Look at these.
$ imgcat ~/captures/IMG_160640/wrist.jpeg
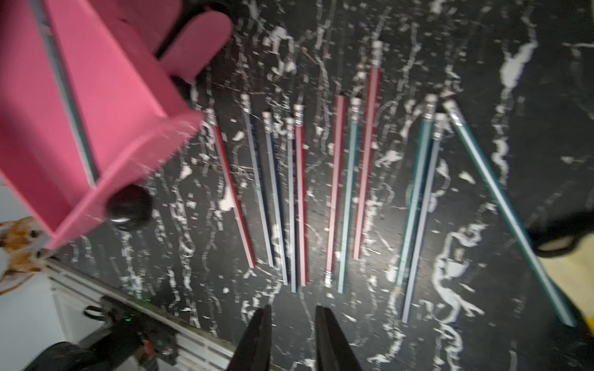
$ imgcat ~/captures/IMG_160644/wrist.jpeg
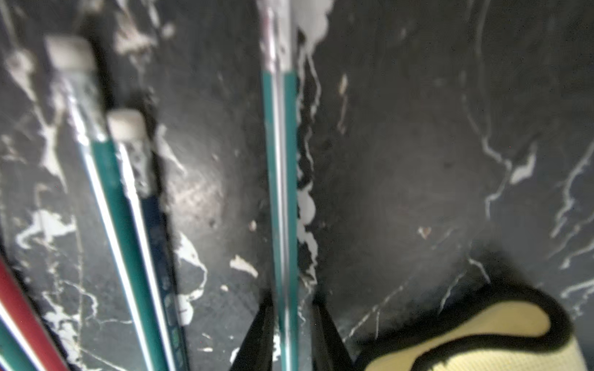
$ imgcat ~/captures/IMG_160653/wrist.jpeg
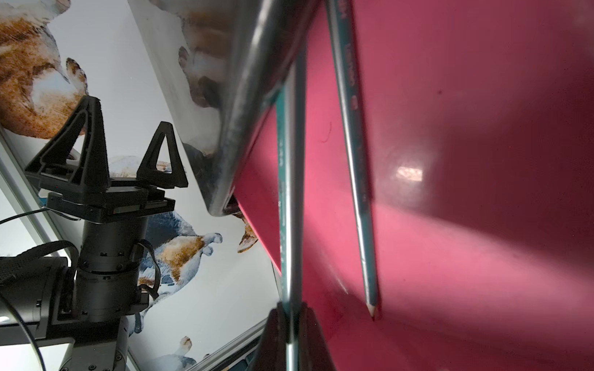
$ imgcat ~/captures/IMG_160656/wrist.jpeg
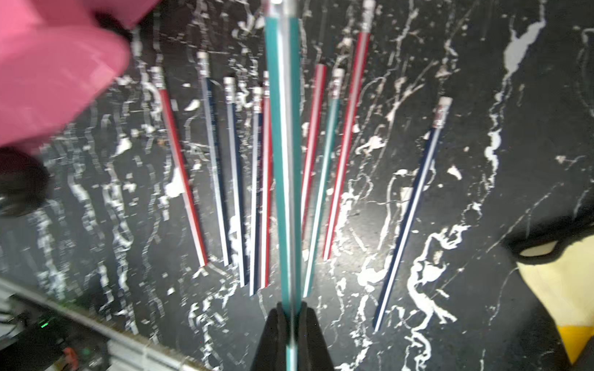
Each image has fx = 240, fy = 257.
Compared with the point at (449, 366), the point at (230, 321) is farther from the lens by 6.0 centimetres.
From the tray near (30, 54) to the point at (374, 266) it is 22.9 centimetres.
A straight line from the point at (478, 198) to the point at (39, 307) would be 58.9 centimetres long.
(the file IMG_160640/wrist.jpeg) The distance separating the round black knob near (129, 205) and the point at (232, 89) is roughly 15.9 centimetres.
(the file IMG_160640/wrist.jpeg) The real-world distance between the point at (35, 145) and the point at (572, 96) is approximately 41.0 centimetres.
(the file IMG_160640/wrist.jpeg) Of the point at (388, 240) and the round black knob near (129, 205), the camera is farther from the point at (388, 240).
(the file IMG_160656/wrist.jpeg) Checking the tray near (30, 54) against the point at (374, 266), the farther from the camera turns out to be the point at (374, 266).
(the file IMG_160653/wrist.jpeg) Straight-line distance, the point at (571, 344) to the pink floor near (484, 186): 5.0 centimetres.
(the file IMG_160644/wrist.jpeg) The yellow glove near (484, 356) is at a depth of 8.5 centimetres.
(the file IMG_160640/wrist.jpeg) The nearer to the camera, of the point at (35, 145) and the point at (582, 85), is the point at (582, 85).
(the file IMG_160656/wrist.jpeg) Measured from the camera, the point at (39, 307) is 37.4 centimetres away.
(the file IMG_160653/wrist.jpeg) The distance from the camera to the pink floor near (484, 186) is 7.0 centimetres.
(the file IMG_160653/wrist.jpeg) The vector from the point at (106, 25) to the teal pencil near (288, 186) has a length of 52.1 centimetres.
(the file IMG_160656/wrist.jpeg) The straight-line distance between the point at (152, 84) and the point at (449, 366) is 36.2 centimetres.
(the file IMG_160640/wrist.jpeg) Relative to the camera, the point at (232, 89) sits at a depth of 26.8 centimetres.
